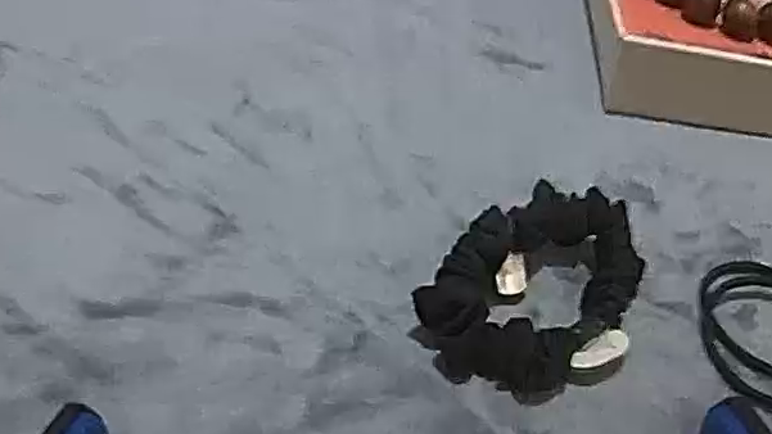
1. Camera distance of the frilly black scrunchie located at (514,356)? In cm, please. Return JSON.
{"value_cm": 20.7}
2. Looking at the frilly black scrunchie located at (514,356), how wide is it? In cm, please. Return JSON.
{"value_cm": 4.8}
